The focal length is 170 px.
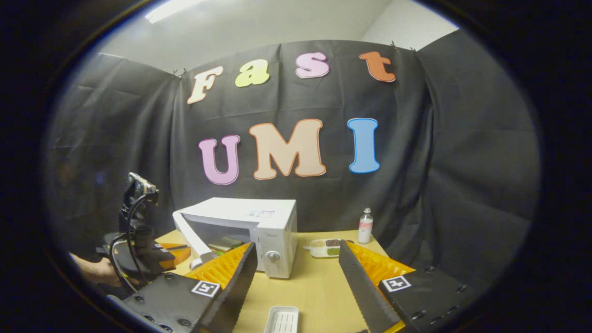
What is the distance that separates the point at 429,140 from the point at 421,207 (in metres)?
0.427

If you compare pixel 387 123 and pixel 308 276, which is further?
pixel 387 123

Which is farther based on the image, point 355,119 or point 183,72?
point 183,72

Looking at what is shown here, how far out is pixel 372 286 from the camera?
61mm

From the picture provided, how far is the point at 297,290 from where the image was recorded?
376 millimetres

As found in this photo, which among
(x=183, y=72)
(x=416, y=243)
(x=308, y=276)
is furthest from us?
(x=183, y=72)

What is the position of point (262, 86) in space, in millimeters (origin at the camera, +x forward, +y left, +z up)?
(824, 188, 515)

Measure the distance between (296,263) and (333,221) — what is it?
338 mm

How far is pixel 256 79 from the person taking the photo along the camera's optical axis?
0.830 m

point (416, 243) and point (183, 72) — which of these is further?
point (183, 72)

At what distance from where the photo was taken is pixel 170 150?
2.970 feet

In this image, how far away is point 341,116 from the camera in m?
0.763

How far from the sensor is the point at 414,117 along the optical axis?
666 millimetres

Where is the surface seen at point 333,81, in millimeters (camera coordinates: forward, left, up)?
(760, -201, 517)

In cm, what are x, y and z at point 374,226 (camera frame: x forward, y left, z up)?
(76.6, -43.1, -36.3)

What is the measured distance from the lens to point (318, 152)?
786 millimetres

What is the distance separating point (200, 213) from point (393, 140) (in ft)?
3.050

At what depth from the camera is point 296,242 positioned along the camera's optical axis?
603mm

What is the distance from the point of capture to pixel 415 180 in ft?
2.346

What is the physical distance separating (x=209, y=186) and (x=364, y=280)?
0.959 metres

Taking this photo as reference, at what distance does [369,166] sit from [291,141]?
0.412 metres

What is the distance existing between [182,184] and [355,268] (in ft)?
3.574

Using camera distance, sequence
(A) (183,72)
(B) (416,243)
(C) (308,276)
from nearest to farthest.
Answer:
(C) (308,276) < (B) (416,243) < (A) (183,72)
